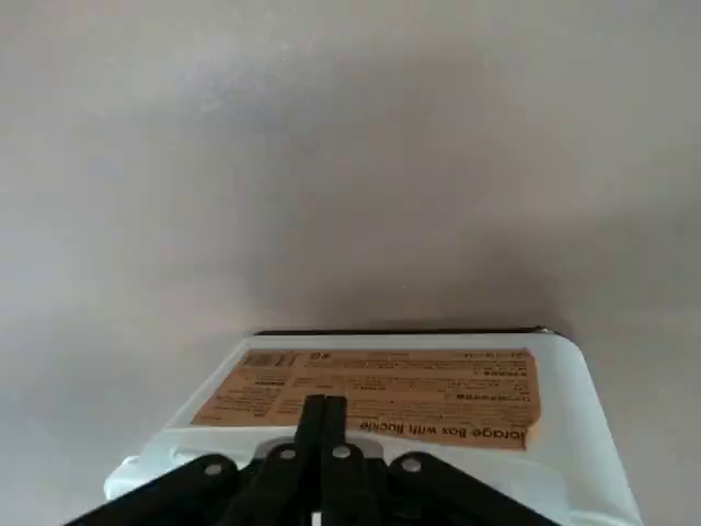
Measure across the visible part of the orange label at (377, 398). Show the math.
Physical span ≈ 15.1 cm
Edge pixels: (209, 398), (538, 398)
Apparent span = 538 - 209 = 329 px
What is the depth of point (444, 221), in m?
0.20
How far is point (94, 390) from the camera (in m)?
0.37
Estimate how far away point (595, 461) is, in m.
0.14
